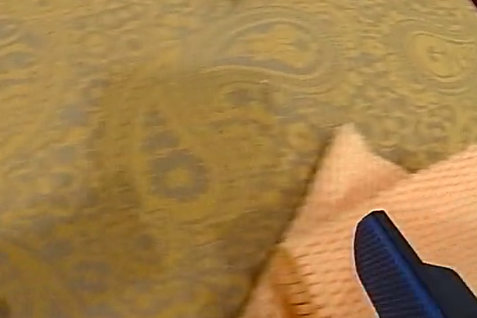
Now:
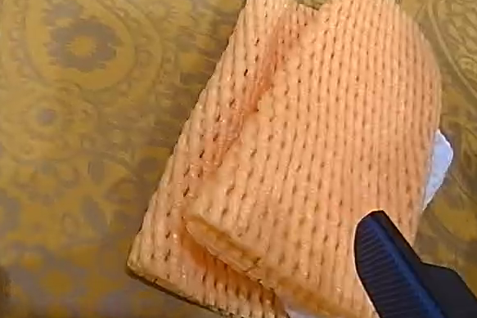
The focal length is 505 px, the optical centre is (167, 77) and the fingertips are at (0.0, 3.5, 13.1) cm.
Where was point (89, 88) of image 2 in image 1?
[183, 218]
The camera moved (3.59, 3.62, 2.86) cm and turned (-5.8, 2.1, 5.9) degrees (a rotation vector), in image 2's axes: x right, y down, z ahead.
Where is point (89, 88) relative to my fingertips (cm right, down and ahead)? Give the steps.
Same point in image 1: (183, 218)
Lens distortion: small
With the camera's turn undone = (183, 218) rotated by (5.8, -2.1, -5.9) degrees = (176, 163)
Disparity in x = 176 − 89 = 87 px
Pixels from centre = 176 − 167 = 9 px
Depth = (focal length × move right − pixels from centre × move ahead) / disparity = (505 × 3.59 − 9 × 2.86) / 87 = (1812.95 − 25.74) / 87 = 1787.21 / 87 = 20.5 cm
Right of the camera = (x − centre x) × depth / focal length = (89 − 167) × 20.5 / 505 = -3.2 cm
Down from the camera = (y − centre y) × depth / focal length = (88 − 77) × 20.5 / 505 = 0.4 cm
Offset = (right, down, depth) − fingertips = (-3.2, 0.4, 20.5) − (0.0, 3.5, 13.1) = (-3.2, -3.1, 7.4) cm
Between the fingers? no
